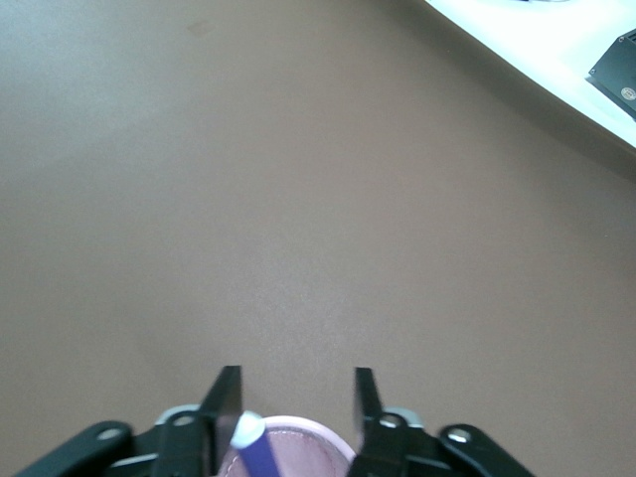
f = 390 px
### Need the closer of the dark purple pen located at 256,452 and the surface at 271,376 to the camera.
The nearer one is the dark purple pen located at 256,452.

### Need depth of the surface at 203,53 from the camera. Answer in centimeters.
The surface at 203,53 sits about 43.2 centimeters away.

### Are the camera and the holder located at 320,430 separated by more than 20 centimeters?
Yes.

